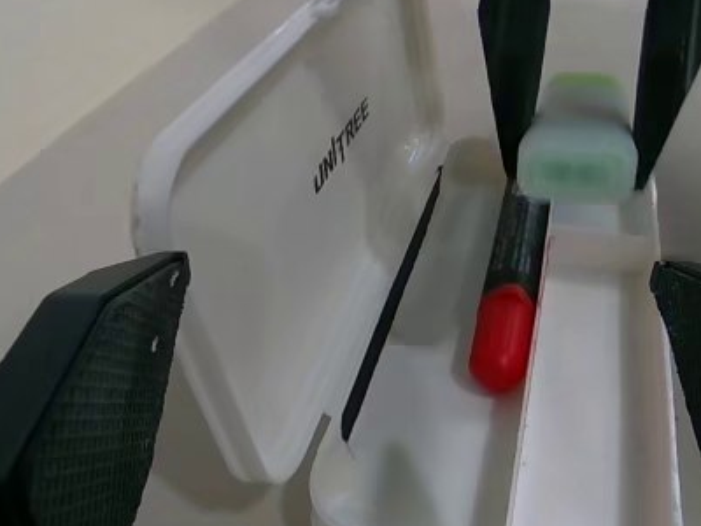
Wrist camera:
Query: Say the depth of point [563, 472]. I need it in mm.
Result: 166 millimeters.
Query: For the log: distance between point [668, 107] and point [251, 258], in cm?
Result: 10.1 centimeters.
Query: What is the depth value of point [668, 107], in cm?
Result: 15.4 centimeters.
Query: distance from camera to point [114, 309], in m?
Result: 0.075 meters.
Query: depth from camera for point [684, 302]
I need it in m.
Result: 0.093 meters.
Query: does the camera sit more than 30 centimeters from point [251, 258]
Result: No.
